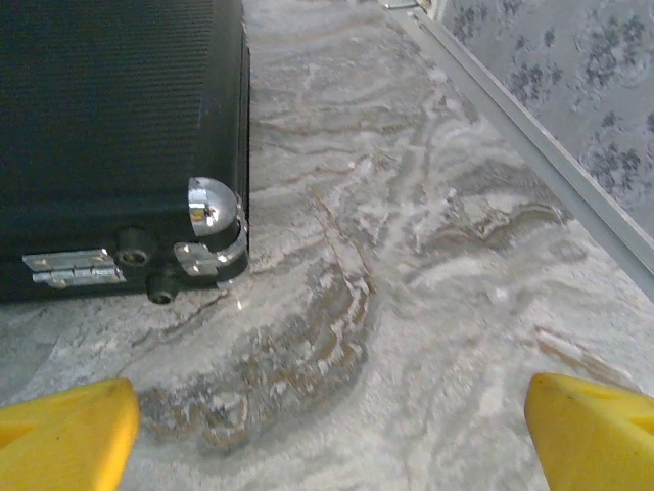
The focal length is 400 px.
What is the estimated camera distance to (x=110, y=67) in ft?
0.63

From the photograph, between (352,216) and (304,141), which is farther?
(304,141)

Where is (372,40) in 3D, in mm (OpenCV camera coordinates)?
(38, -177, 341)

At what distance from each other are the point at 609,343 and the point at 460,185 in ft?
0.37

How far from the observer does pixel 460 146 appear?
0.863 ft

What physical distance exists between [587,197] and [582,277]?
80 millimetres

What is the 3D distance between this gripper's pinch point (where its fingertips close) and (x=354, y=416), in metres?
0.08

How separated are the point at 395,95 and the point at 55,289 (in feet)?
0.81

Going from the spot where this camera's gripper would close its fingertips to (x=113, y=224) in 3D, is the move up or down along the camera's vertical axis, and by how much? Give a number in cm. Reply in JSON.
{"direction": "up", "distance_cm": 4.3}

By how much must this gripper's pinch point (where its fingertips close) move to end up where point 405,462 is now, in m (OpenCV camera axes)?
(0.029, 0.048, 0.059)

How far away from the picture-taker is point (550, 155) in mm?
284

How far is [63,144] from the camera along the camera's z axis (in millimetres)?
158

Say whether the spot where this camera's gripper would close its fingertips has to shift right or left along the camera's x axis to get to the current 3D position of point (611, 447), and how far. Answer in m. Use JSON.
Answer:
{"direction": "right", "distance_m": 0.047}

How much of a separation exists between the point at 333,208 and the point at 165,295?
0.10m

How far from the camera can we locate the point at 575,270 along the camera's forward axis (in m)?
0.21

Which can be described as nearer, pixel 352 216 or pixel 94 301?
pixel 94 301

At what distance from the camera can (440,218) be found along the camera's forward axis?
0.741 feet

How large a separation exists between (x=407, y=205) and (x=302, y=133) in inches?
3.49

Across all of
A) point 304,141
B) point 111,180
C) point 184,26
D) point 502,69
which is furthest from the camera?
point 502,69

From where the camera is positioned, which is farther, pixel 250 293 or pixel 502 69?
pixel 502 69

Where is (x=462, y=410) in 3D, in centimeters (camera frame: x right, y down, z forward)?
(5.6, 6.8, 16.5)

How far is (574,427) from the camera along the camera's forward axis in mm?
77

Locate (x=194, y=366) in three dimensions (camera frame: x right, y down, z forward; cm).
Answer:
(-5.8, 5.3, 17.3)

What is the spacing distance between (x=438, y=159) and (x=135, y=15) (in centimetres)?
19.7

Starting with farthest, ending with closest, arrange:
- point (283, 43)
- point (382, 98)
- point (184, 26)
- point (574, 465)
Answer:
point (283, 43) > point (382, 98) > point (184, 26) > point (574, 465)

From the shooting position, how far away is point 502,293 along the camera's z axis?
19.8 centimetres

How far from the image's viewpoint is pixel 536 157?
268mm
